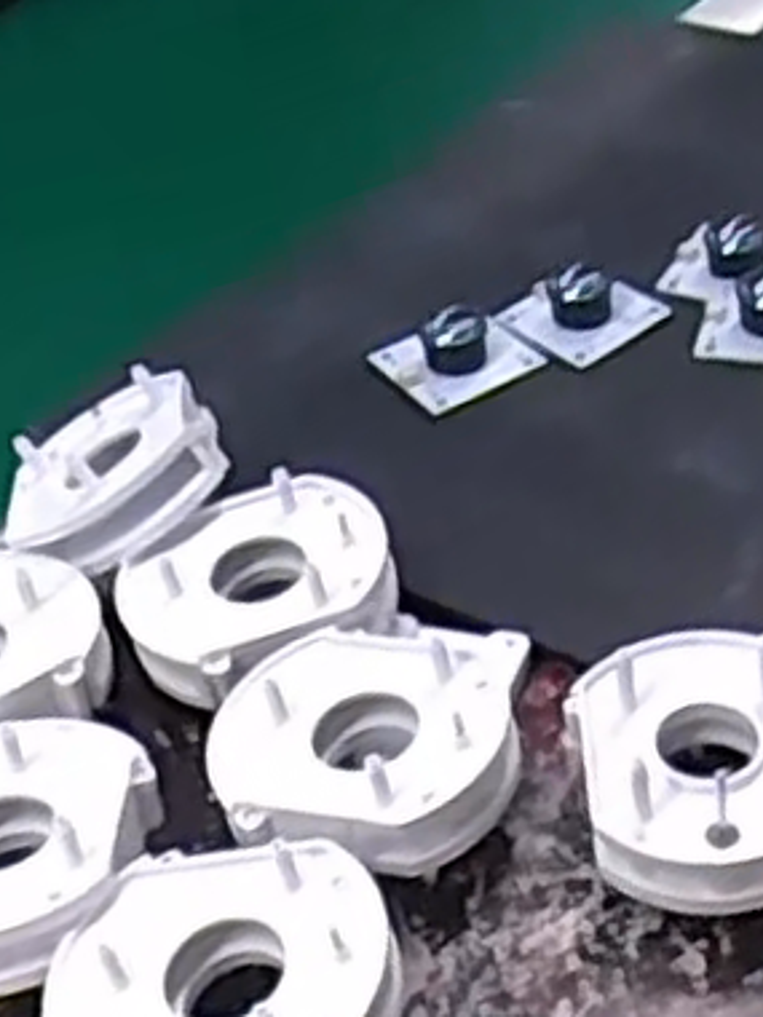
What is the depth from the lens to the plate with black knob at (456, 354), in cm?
54.1
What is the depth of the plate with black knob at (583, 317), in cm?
55.7
